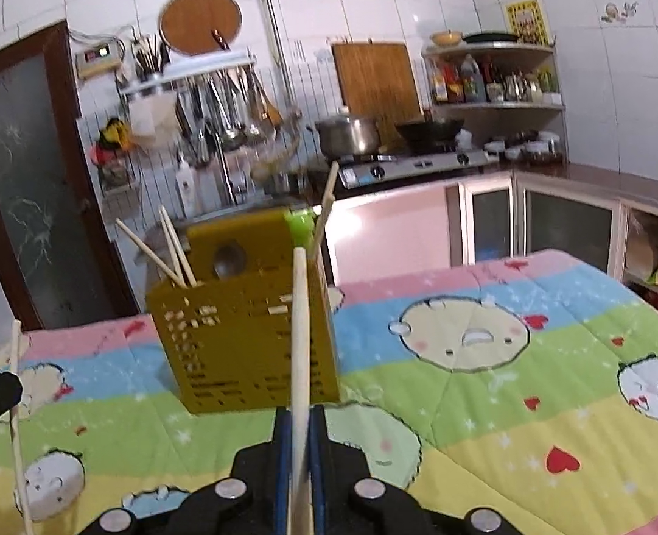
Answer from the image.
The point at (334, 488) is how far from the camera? 0.08 meters
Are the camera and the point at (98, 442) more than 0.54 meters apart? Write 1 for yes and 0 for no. 0
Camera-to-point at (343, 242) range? 1.32 meters
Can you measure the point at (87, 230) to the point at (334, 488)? 1.73 meters
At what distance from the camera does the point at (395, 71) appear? 1.75 meters
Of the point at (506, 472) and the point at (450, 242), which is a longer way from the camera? the point at (450, 242)
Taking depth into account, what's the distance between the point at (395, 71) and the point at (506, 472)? 1.94 meters
